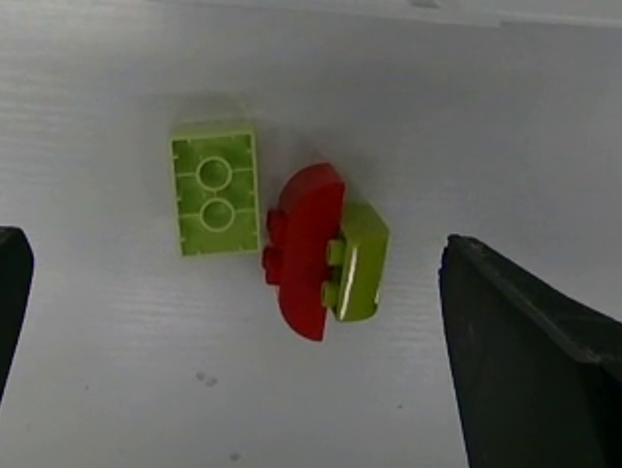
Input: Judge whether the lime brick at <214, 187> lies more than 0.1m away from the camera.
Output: Yep.
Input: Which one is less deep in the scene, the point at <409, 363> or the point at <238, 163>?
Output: Going with the point at <238, 163>.
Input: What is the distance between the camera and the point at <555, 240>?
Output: That's 0.339m.
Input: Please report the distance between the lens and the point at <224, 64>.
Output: 0.293m from the camera.
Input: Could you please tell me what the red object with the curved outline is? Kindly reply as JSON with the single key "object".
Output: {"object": "toy building brick"}
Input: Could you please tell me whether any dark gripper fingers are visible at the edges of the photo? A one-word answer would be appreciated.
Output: Yes
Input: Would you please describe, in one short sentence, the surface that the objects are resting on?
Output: The objects are resting on a pale, whitish-grey flat surface with a few small dark marks.
